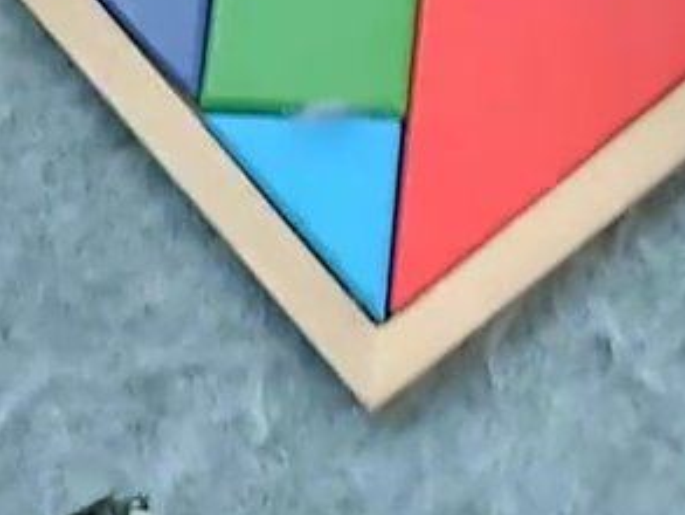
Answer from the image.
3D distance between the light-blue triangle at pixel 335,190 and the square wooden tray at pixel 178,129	1.2 inches
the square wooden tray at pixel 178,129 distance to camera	7.3 inches
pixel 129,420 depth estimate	7.2 inches
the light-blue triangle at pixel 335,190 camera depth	7.1 inches
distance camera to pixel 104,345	7.3 inches
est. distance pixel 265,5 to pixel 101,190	1.7 inches
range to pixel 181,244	7.4 inches
